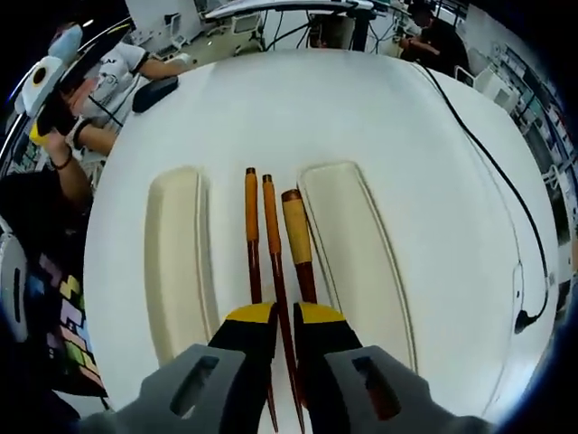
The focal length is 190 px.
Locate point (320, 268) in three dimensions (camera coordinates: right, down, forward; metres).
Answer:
(0.024, 0.037, 0.126)

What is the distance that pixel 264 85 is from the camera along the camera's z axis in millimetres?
207

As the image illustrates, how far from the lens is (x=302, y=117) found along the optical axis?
179 mm

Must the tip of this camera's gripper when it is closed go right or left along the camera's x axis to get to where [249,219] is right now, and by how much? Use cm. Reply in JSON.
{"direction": "left", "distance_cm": 3.8}

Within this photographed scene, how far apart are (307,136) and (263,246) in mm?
108

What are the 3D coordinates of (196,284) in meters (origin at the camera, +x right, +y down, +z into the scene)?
(-0.068, 0.052, 0.126)

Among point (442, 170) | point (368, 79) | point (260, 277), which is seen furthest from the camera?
point (368, 79)

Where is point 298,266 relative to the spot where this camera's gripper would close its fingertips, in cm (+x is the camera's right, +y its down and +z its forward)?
(-0.3, -2.1, -0.1)

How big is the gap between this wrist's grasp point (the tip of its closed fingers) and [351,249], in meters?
0.048

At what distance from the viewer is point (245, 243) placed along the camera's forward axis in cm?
13.7

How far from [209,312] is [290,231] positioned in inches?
3.38

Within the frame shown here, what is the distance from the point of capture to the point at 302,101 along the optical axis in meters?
0.189

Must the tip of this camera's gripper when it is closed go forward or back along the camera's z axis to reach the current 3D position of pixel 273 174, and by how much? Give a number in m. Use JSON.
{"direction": "forward", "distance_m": 0.028}

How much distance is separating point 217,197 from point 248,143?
0.061 metres

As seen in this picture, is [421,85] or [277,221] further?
[421,85]

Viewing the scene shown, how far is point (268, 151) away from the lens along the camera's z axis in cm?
16.5

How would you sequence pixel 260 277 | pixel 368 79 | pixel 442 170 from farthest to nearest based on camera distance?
pixel 368 79, pixel 442 170, pixel 260 277

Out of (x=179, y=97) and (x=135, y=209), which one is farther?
(x=179, y=97)

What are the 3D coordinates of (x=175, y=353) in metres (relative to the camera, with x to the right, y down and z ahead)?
(-0.091, 0.113, 0.106)

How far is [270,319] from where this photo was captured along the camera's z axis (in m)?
0.087

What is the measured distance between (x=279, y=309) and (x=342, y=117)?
18.8 cm

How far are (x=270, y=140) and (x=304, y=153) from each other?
3.6cm

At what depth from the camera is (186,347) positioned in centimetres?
10.8

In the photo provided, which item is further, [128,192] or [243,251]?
[128,192]

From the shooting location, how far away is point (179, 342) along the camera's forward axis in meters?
0.110

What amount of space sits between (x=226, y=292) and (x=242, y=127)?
0.156 m

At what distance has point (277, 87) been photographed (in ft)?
0.665
